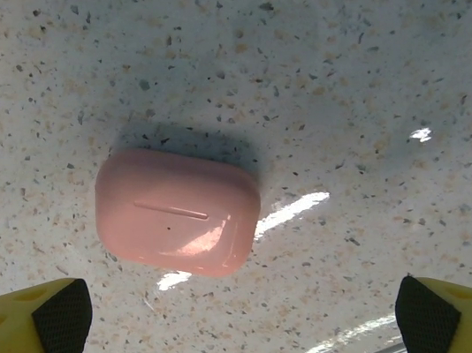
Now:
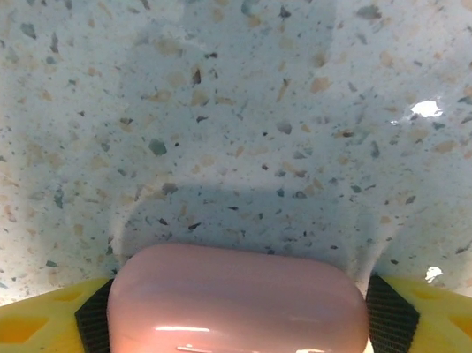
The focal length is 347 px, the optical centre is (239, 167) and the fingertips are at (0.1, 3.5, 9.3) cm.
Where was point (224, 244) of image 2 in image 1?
[184, 153]
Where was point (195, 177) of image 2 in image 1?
[166, 106]
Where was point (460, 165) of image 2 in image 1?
[330, 104]
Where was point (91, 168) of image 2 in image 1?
[103, 97]
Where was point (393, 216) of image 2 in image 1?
[292, 139]
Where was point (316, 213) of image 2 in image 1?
[242, 134]
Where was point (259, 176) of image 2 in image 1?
[205, 107]
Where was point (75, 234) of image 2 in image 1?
[88, 144]
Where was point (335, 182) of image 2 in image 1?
[253, 112]
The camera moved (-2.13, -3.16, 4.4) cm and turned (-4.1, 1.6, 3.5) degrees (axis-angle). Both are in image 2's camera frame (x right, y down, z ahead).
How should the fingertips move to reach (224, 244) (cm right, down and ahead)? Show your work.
In image 1: (184, 153)
Lens distortion: small
Corrected for the turn = (184, 153) rotated by (4.1, -1.6, -3.5) degrees = (172, 132)
Shift in y = 132 - 244 = -112 px
Pixels from centre = 132 - 167 = -35 px
Depth = (focal length * move down - pixels from centre * move ahead) / shift = (347 * (-3.16) - (-35) * 4.4) / (-112) = (-1096.52 - (-154)) / (-112) = -942.52 / (-112) = 8.4 cm
Right of the camera = (x - centre x) * depth / focal length = (224 - 239) * 8.4 / 347 = -0.4 cm
Down from the camera = (y - centre y) * depth / focal length = (244 - 167) * 8.4 / 347 = 1.9 cm
Offset = (right, down, depth) - fingertips = (-0.4, 1.9, 8.4) - (0.1, 3.5, 9.3) = (-0.5, -1.6, -0.9) cm
Would the fingertips close on that exact spot? no
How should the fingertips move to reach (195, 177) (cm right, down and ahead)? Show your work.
In image 1: (166, 106)
Lens distortion: small
Corrected for the turn = (166, 106) rotated by (4.1, -1.6, -3.5) degrees = (150, 85)
Shift in y = 85 - 177 = -92 px
Pixels from centre = 85 - 167 = -82 px
Depth = (focal length * move down - pixels from centre * move ahead) / shift = (347 * (-3.16) - (-82) * 4.4) / (-92) = (-1096.52 - (-360.8)) / (-92) = -735.72 / (-92) = 8.0 cm
Right of the camera = (x - centre x) * depth / focal length = (195 - 239) * 8.0 / 347 = -1.0 cm
Down from the camera = (y - centre y) * depth / focal length = (177 - 167) * 8.0 / 347 = 0.2 cm
Offset = (right, down, depth) - fingertips = (-1.0, 0.2, 8.0) - (0.1, 3.5, 9.3) = (-1.1, -3.3, -1.3) cm
Would the fingertips close on that exact spot? no
